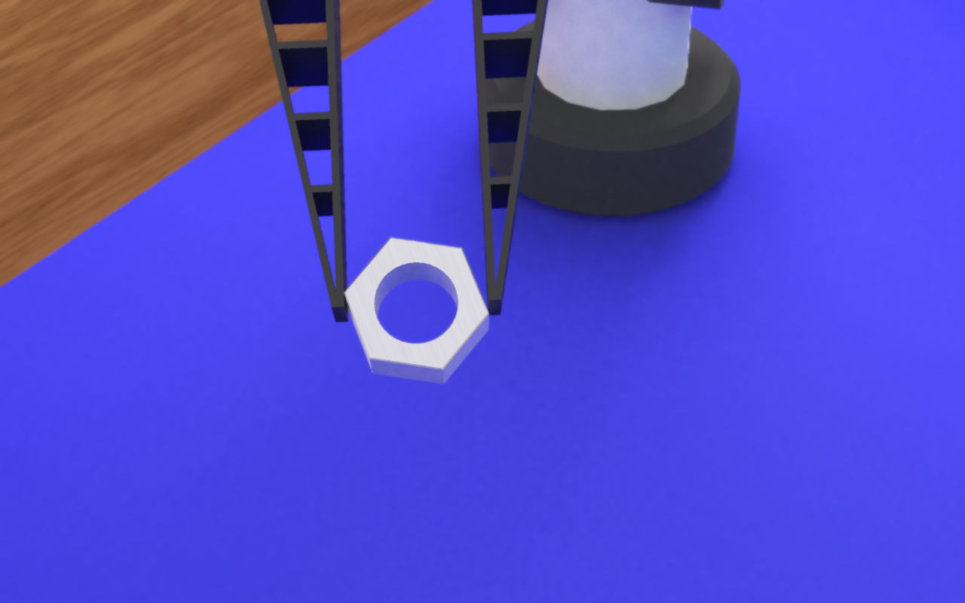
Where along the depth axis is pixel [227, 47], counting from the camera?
Approximately 122.6 cm
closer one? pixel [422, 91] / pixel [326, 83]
Pixel [326, 83]
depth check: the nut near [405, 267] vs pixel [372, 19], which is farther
Pixel [372, 19]
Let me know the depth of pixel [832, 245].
Approximately 70.5 cm
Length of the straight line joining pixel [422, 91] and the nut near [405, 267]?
Approximately 37.7 cm
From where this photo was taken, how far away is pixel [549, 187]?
Approximately 71.2 cm
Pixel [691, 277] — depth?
Approximately 69.1 cm
